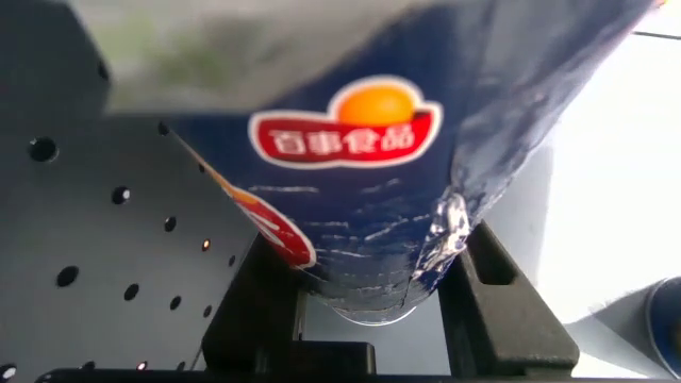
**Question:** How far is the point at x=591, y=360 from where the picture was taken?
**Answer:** 18.7 centimetres

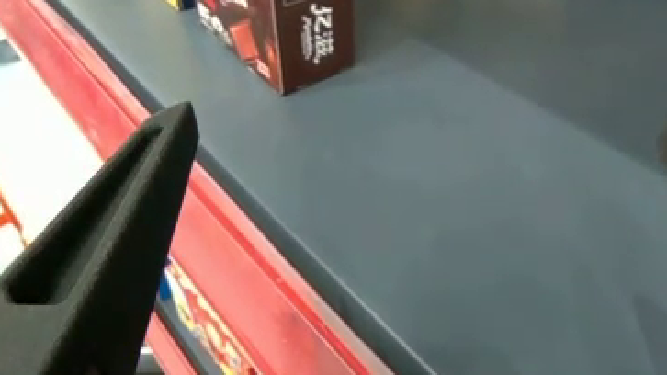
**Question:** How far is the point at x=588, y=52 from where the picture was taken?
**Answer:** 30.2 centimetres

